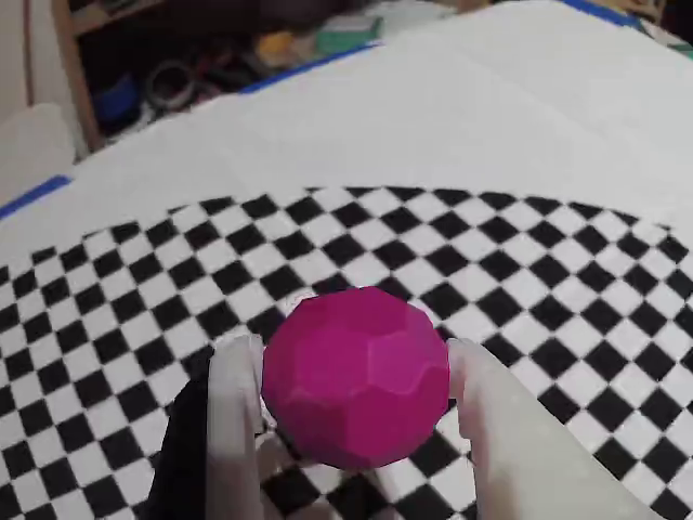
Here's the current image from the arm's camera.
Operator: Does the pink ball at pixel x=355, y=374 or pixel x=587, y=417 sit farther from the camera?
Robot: Pixel x=587, y=417.
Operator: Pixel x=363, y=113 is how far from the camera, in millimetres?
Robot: I'd estimate 424 millimetres.
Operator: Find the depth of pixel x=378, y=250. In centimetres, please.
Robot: Roughly 33.0 centimetres.
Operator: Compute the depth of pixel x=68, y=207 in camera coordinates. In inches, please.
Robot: Close to 14.1 inches.
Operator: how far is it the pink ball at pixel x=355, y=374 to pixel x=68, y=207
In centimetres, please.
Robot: Just about 34.0 centimetres.
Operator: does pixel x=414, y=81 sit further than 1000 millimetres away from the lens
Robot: nope
